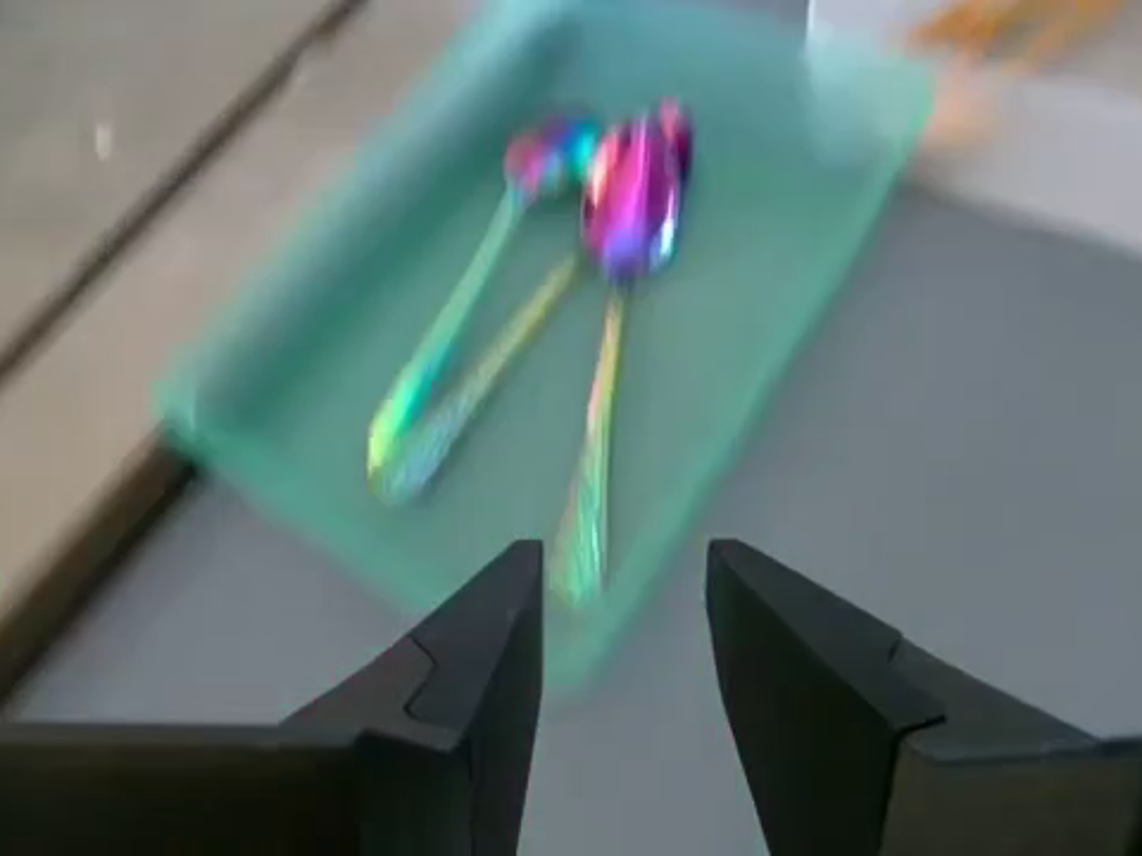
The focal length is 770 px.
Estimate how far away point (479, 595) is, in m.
0.084
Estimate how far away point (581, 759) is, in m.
0.261
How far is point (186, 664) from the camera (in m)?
0.300
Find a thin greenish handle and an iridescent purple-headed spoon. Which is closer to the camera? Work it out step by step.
Thin greenish handle: at (579, 557), depth ≈ 28.7 cm
Iridescent purple-headed spoon: at (631, 198), depth ≈ 32.2 cm
Compare the depths: 28.7 < 32.2
Closer to the camera: thin greenish handle
